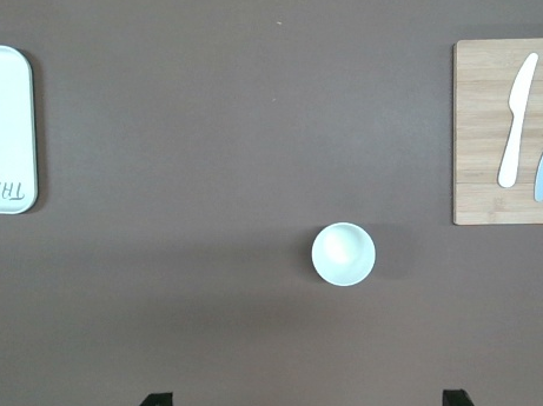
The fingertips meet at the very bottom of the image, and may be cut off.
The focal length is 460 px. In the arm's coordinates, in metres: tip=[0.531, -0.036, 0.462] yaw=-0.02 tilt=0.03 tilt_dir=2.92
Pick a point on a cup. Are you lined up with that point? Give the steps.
Cup: pixel (343, 254)
Where the gripper would land: (337, 243)
Gap right in the picture: about 0.007 m
Gap up in the picture: about -0.015 m
Picture right, in the arm's axes = (cos(yaw), sin(yaw)) = (cos(-0.02), sin(-0.02)) = (1.000, -0.020)
Picture up, in the arm's axes = (-sin(yaw), cos(yaw)) = (0.020, 1.000)
Move = gap right * picture right + gap up * picture up = 0.007 * (1.000, -0.020) + (-0.015) * (0.020, 1.000) = (0.007, -0.015) m
Target = tip + move = (0.531, -0.036) + (0.007, -0.015) = (0.538, -0.051) m
Length of the move = sqrt(0.007^2 + (-0.015)^2) = 0.017 m
Lined up (within 0.02 m)? 0.017 < 0.02, so yes
